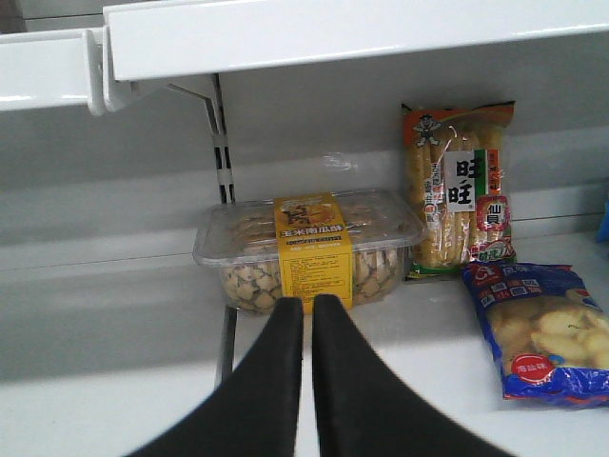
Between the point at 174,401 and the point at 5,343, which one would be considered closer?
the point at 174,401

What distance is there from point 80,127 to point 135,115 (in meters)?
0.066

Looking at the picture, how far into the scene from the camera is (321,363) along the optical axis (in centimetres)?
9.0

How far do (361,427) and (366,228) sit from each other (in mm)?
426

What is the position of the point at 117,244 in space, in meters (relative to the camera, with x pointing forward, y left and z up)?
(0.611, 0.243, -0.039)

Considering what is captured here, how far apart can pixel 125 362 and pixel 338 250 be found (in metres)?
0.235

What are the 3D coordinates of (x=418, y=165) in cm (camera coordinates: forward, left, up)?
(54.3, -13.2, 5.7)

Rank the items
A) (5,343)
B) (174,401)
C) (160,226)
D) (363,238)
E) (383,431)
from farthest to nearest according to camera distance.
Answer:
(160,226) → (5,343) → (363,238) → (174,401) → (383,431)

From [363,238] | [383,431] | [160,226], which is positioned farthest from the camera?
[160,226]

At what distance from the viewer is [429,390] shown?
0.390 metres

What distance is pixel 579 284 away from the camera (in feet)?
1.500

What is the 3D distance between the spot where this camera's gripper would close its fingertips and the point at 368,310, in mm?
392

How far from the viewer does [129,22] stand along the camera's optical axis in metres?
0.186

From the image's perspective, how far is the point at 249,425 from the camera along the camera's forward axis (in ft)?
0.210

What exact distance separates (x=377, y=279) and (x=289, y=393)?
1.404 feet

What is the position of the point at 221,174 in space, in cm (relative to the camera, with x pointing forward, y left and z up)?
(58.5, 10.4, 4.9)

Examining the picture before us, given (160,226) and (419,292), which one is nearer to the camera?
(419,292)

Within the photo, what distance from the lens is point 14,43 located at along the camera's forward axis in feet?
0.658

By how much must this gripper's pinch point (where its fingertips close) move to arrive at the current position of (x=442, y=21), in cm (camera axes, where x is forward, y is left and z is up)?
(6.9, -5.5, 10.8)

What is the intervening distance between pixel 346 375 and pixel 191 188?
0.534 metres

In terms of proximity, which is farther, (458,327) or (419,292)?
(419,292)

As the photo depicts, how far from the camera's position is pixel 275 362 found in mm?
83

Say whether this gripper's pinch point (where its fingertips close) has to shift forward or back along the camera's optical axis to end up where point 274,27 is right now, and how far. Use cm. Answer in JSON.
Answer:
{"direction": "forward", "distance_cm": 6.6}

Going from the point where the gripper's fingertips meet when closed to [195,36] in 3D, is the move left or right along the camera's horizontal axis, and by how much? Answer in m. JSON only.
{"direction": "left", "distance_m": 0.043}

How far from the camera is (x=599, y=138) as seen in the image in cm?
59.7

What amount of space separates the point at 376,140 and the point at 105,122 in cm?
32.5

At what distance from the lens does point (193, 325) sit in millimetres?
511
